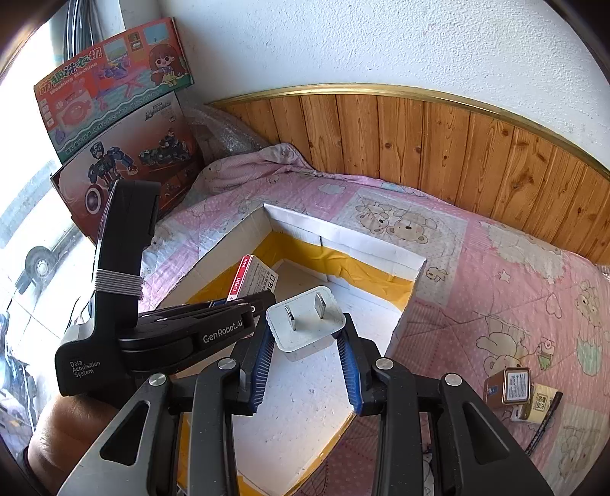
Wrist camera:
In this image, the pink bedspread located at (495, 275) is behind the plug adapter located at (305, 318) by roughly 8 in.
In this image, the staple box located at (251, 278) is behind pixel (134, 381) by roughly 5 in.
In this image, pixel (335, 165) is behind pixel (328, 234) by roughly 11 in.
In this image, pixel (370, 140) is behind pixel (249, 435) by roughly 9 in.
